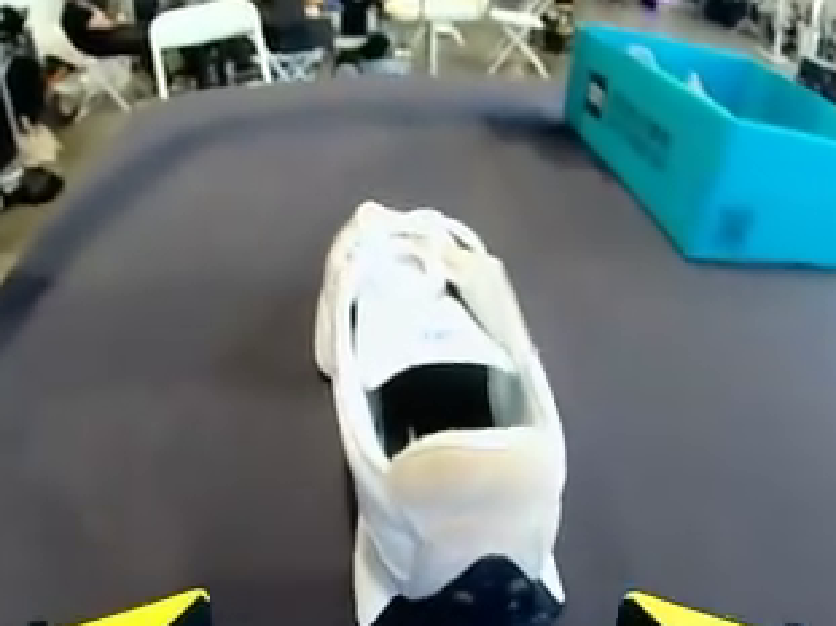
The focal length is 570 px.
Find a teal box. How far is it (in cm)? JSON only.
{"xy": [754, 173], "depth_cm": 39.3}
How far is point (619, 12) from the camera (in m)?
4.608
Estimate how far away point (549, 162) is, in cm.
58.8
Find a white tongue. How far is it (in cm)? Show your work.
Position in the image: (409, 329)
Opposite edges: (356, 343), (479, 328)
Size in the image = √((479 − 356)² + (343 − 328)²) = 124 px
Real size ≈ 5.3 cm
Depth = focal length × real size / size in the image = 570 × 5.3 / 124 = 24.4 cm
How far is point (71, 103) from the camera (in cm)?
300.7
